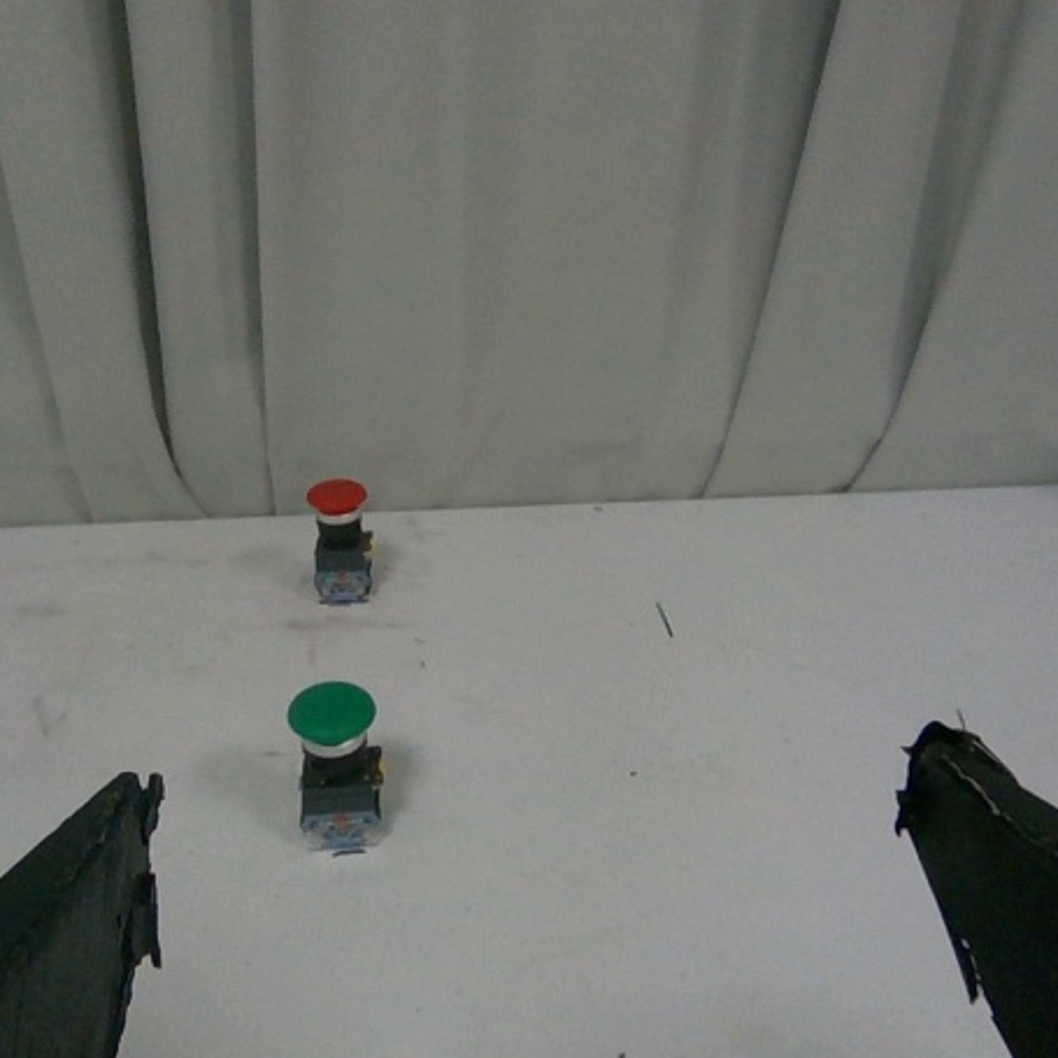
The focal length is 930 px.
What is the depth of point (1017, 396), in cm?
66.2
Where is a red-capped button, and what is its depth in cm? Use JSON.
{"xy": [336, 498], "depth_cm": 58.4}
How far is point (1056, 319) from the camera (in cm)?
62.6
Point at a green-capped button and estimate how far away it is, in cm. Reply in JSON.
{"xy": [331, 715], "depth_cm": 40.2}
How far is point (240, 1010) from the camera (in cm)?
36.4
